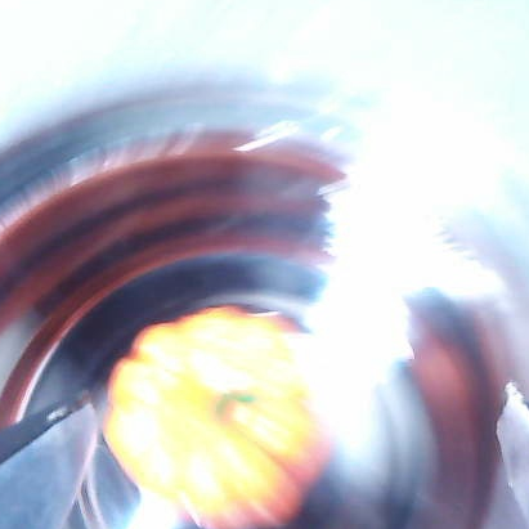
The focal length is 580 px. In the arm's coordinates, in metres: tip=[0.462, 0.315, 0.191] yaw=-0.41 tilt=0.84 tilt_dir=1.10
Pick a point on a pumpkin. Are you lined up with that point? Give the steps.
Pumpkin: pixel (213, 429)
Spot straight below the gripper: (278, 473)
Offset right in the image ≈ -0.024 m
Offset up in the image ≈ 0.013 m
Image right, in the arm's axes = (cos(yaw), sin(yaw)) = (cos(-0.41), sin(-0.41)) = (0.917, -0.399)
Image up, in the arm's axes = (-sin(yaw), cos(yaw)) = (0.399, 0.917)
Move = offset right * image right + offset up * image up = -0.024 * (0.917, -0.399) + 0.013 * (0.399, 0.917) = (-0.017, 0.021) m
New position = tip + move = (0.462, 0.315) + (-0.017, 0.021) = (0.445, 0.336) m
Distance to move = sqrt((-0.017)^2 + 0.021^2) = 0.027 m
Lined up (within 0.02 m)? 0.027 >= 0.02, so no
